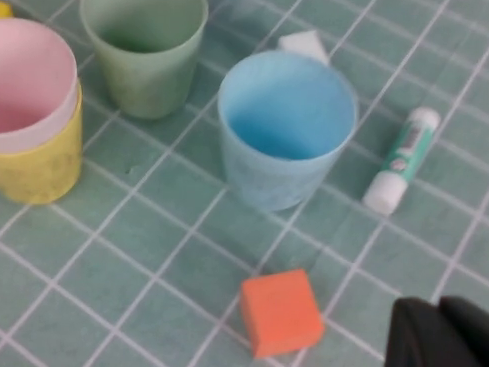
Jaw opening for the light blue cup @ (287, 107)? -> approx. 0.075 meters
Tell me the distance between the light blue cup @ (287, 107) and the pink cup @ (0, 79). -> approx. 0.175 meters
